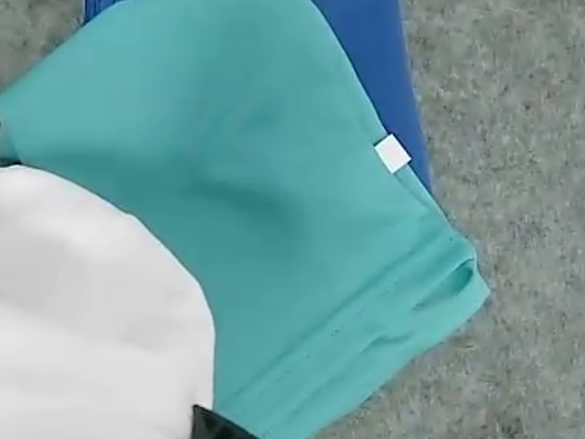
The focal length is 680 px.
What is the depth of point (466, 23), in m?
0.34
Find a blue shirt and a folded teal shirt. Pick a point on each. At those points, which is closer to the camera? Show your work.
Blue shirt: at (335, 6), depth ≈ 29.5 cm
Folded teal shirt: at (258, 173), depth ≈ 26.0 cm
Comparison: 26.0 < 29.5
Closer: folded teal shirt
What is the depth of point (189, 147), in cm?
25.3
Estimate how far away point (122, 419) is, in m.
0.12
